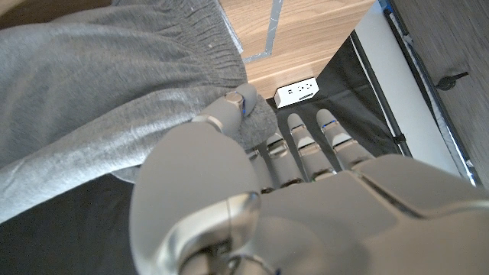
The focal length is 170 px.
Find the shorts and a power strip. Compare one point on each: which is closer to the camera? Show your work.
Shorts: pixel (92, 84), depth ≈ 13.1 cm
Power strip: pixel (296, 89), depth ≈ 57.9 cm
Depths: 13.1 < 57.9
Closer: shorts
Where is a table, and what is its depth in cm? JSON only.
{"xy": [306, 38], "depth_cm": 38.0}
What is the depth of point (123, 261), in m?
0.57
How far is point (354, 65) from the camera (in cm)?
62.5
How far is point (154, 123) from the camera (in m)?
0.12
